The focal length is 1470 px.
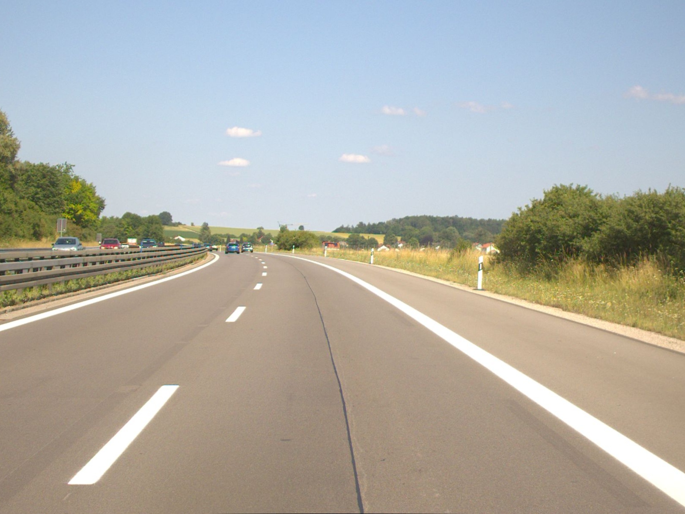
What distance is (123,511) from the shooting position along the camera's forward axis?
8196 millimetres

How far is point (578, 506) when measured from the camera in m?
8.46

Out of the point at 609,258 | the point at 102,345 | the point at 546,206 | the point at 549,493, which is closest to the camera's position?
the point at 549,493

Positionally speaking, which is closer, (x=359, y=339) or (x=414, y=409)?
(x=414, y=409)

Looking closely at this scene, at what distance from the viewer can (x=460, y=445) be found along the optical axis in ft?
35.6

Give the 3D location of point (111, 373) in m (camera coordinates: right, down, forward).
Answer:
(-2.56, 1.28, 16.22)

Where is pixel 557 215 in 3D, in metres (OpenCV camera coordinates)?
(7.75, -1.49, 53.02)

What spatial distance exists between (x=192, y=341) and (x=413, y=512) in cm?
1326

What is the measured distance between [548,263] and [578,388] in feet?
122

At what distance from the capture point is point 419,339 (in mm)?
22298

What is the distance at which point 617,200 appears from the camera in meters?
48.9

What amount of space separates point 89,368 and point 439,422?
234 inches

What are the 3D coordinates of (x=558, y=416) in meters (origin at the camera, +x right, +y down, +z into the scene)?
(1.87, 1.37, 12.74)

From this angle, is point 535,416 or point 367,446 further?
point 535,416

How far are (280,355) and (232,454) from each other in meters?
8.71

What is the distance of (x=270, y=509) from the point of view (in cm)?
818

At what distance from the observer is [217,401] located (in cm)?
1343

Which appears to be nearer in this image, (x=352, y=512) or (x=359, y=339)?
(x=352, y=512)

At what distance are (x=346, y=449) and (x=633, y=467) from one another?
2062 millimetres

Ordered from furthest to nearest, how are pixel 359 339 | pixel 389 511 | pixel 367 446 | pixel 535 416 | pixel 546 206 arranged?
pixel 546 206, pixel 359 339, pixel 535 416, pixel 367 446, pixel 389 511

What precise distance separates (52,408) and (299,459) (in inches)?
138

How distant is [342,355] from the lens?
62.6ft

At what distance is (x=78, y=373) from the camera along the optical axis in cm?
1615
